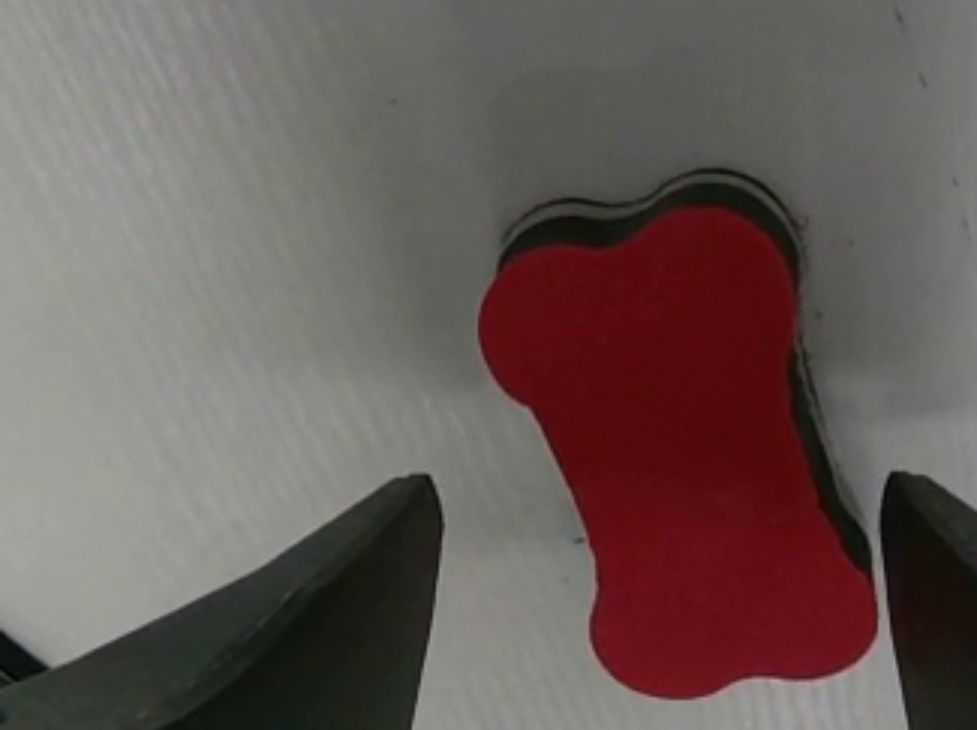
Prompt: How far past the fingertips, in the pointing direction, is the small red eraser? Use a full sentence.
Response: In the pointing direction, the distance still to close between the jaws and the small red eraser is 1.1 centimeters.

